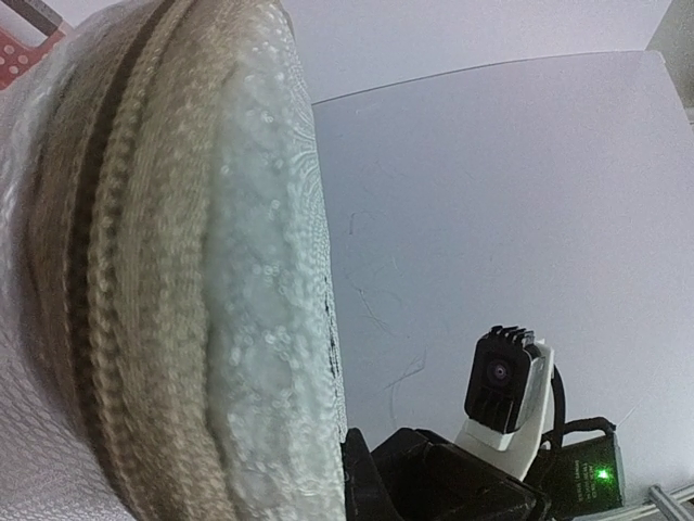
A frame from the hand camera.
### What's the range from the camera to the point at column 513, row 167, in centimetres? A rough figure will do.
~69 centimeters

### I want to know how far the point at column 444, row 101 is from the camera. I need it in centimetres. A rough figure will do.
~74 centimeters

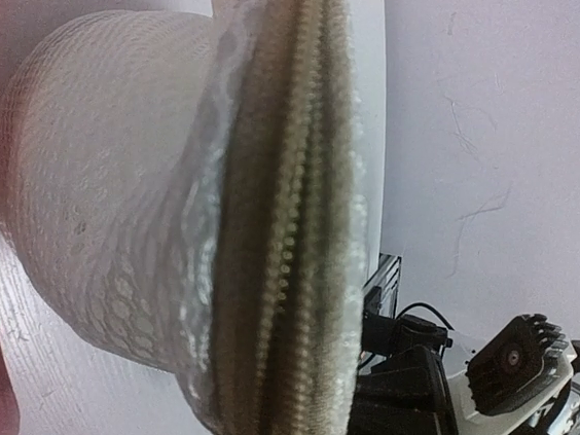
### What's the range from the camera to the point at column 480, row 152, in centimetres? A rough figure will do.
~53 centimeters

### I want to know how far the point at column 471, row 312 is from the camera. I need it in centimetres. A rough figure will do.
~62 centimeters

